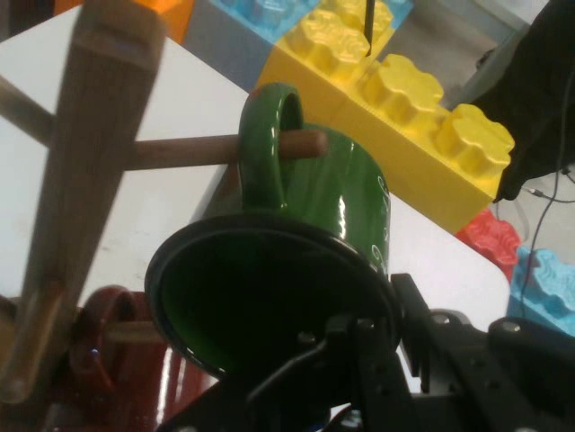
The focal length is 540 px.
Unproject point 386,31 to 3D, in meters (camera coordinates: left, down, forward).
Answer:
(-0.209, -0.392, 1.162)

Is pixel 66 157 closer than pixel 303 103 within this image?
Yes

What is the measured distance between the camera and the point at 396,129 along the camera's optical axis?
97.5cm

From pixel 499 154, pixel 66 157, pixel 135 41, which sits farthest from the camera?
pixel 499 154

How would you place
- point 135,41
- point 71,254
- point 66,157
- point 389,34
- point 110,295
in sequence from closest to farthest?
point 135,41 → point 66,157 → point 71,254 → point 110,295 → point 389,34

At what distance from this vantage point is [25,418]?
0.974ft

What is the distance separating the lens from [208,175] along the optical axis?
1.879 feet

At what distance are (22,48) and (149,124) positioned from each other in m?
0.150

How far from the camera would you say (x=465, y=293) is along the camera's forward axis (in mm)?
624

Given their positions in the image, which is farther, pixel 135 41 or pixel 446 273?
pixel 446 273

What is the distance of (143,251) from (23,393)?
1.106ft

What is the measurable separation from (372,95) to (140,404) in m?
0.804

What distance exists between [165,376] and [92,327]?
5.2 cm

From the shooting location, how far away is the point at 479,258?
0.677 meters

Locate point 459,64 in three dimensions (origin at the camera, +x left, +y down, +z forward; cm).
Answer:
(-77.5, -68.4, 248.0)

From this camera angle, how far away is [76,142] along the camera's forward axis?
0.142 metres

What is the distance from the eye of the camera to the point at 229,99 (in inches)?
25.96

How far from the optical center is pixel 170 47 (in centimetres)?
67.3

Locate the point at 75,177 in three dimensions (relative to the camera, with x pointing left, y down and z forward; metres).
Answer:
(0.060, -0.011, 0.154)

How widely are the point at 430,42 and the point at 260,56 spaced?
1715 mm

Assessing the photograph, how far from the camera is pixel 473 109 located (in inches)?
40.23

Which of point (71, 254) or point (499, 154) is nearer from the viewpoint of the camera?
point (71, 254)

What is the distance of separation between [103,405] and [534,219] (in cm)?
199.8
